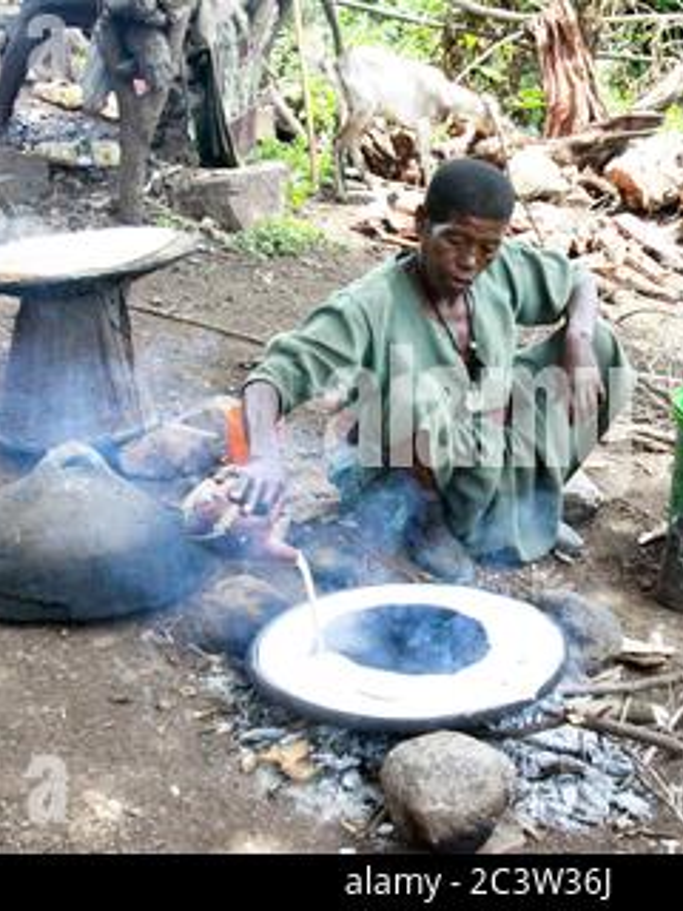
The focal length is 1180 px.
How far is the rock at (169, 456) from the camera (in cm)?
400.0
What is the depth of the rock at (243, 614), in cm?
317.9
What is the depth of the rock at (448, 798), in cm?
255.7
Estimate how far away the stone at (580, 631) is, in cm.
332.0
